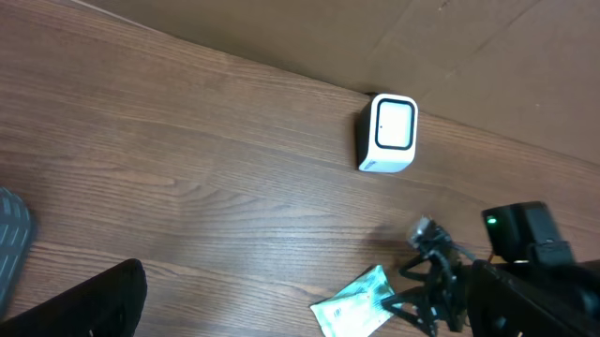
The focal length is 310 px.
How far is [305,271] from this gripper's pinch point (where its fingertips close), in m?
0.411

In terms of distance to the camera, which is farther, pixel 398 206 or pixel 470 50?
pixel 398 206

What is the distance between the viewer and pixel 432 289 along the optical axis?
0.389 m

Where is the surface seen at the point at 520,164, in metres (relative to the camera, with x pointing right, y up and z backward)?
(0.491, 0.012, -0.677)

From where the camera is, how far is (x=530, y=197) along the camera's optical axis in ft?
2.152

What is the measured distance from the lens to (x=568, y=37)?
43.1 cm

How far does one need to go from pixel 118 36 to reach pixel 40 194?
0.939 feet

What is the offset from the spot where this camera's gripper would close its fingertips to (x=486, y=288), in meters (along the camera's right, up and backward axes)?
(0.048, 0.003, 0.018)

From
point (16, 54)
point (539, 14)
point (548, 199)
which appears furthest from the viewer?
point (548, 199)

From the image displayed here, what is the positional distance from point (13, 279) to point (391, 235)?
0.547 meters

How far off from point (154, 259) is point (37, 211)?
0.171m

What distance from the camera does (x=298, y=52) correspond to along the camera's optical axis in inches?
21.55

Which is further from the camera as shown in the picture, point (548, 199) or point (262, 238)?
point (548, 199)

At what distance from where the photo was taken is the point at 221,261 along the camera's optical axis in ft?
1.503

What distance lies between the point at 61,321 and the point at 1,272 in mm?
420

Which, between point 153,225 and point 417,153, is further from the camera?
point 417,153

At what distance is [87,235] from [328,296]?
14.39 inches

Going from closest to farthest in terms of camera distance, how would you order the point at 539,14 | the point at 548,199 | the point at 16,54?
the point at 539,14
the point at 16,54
the point at 548,199

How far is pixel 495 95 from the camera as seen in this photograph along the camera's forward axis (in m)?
0.566

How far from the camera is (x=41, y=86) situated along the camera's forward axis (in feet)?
1.526

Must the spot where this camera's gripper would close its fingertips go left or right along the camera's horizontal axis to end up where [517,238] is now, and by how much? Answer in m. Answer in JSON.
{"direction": "right", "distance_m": 0.257}

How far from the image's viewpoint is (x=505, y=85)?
21.19 inches

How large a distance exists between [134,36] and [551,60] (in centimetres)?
69.0

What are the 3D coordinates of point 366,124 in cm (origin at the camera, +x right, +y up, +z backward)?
(11.2, 8.0, -53.6)

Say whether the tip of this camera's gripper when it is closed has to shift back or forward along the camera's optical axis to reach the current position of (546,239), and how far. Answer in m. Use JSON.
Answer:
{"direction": "forward", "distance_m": 0.250}

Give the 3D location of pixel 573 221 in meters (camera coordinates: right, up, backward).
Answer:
(0.601, -0.115, -0.668)

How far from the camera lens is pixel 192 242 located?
1.494 ft
